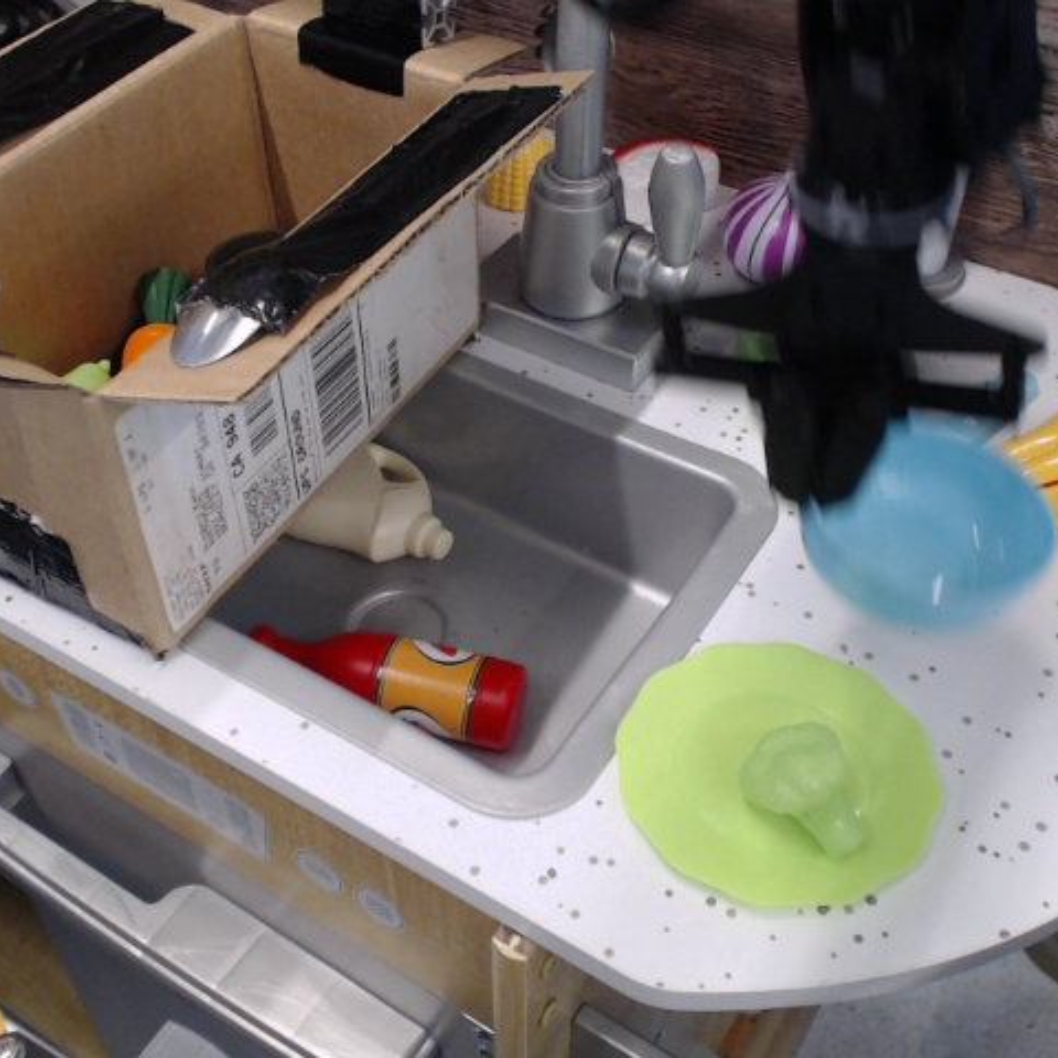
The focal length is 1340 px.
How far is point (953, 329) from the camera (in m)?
0.353
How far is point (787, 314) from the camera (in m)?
0.359
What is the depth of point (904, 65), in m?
0.292
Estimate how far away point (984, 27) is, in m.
0.274
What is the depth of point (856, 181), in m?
0.314
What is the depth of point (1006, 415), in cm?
36.6
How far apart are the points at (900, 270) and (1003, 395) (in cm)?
5.6
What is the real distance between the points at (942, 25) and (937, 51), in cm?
1.1
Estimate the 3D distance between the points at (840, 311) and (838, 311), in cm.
0.1
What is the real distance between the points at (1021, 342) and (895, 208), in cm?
6.2
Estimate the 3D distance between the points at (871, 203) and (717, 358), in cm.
7.3
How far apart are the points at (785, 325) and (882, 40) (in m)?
0.080
